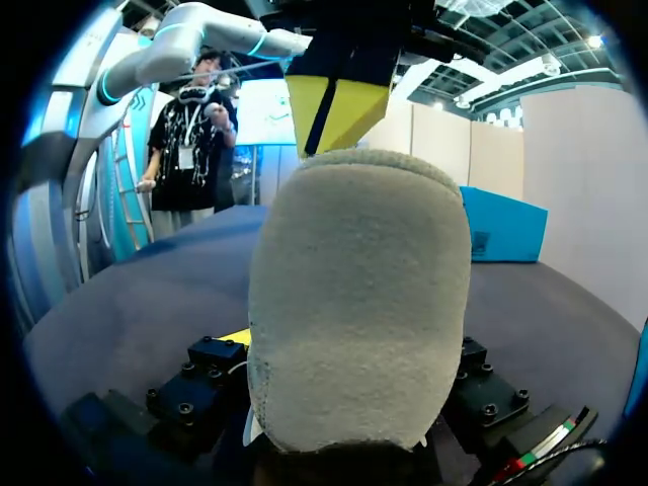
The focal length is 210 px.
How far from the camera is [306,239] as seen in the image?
0.048 m

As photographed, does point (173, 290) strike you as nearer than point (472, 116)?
Yes

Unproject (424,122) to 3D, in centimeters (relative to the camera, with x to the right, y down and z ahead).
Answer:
(93.1, -136.5, 186.4)

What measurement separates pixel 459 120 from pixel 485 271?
245.3 centimetres

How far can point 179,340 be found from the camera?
0.417ft

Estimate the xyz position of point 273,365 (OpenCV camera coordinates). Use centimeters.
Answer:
(-1.6, 2.9, 4.6)

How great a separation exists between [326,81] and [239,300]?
0.205m

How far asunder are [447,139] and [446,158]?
23.1cm

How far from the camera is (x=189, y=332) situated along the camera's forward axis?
13.9 centimetres

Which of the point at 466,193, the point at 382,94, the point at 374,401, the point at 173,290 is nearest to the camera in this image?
the point at 374,401

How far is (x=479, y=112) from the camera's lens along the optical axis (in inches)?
148.97

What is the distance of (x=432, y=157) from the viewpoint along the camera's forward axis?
1.999 m

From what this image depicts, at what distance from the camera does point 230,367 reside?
0.061 metres

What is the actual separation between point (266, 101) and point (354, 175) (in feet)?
6.468

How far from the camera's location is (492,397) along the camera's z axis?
1.55 inches

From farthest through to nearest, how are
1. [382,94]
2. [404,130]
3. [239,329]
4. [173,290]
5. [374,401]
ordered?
1. [404,130]
2. [173,290]
3. [239,329]
4. [382,94]
5. [374,401]

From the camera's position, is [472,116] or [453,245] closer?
[453,245]

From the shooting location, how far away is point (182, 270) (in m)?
0.240

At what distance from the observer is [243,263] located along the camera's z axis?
28.8 centimetres

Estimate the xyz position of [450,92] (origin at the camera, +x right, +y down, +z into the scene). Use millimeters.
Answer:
(2887, -4035, 3830)

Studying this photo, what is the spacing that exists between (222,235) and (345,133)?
0.427m

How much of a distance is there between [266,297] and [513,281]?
1.289 feet

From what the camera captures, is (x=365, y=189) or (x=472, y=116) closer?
(x=365, y=189)
